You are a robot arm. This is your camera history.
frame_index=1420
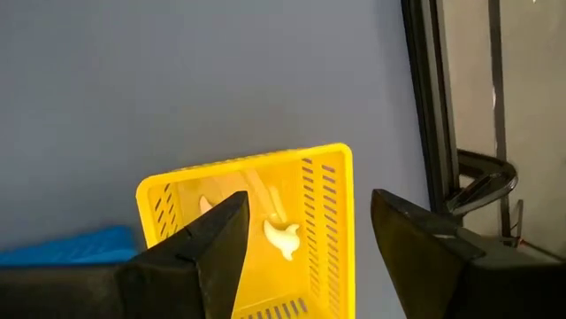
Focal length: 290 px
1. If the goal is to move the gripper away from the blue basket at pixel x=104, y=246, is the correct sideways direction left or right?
right
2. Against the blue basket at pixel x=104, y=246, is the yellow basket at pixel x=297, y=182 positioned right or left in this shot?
right
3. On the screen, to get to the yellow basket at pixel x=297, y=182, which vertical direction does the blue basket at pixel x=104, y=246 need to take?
up
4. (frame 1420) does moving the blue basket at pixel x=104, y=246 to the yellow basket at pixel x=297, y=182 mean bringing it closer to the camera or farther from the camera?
farther
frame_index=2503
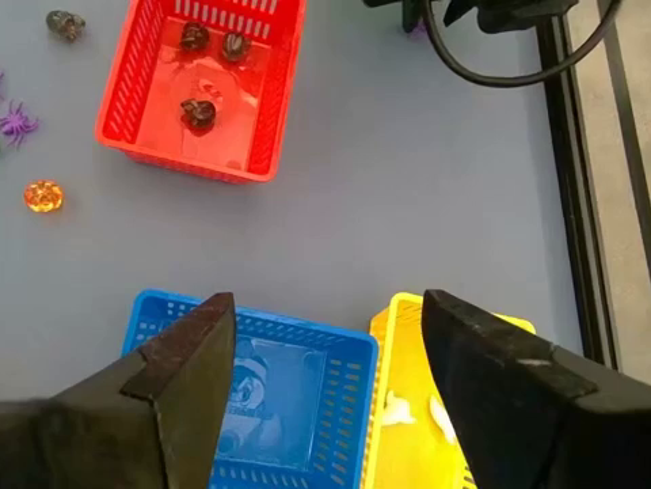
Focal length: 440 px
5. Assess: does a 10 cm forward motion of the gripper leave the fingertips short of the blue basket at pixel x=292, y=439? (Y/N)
Y
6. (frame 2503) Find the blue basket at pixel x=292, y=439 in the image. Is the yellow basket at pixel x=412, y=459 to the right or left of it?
right
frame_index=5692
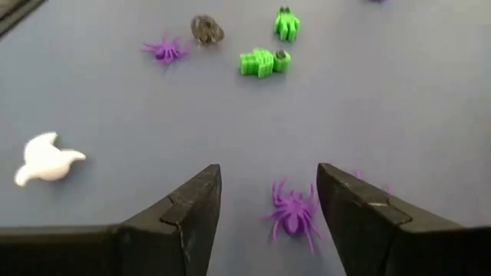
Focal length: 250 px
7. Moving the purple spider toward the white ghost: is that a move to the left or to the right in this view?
left
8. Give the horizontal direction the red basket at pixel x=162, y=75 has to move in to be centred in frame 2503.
right
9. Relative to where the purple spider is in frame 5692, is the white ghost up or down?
up
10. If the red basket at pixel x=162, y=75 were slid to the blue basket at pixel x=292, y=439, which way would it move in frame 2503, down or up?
down
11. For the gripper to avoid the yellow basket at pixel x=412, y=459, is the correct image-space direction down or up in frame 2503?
up
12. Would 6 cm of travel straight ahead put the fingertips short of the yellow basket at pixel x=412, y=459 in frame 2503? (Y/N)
Y
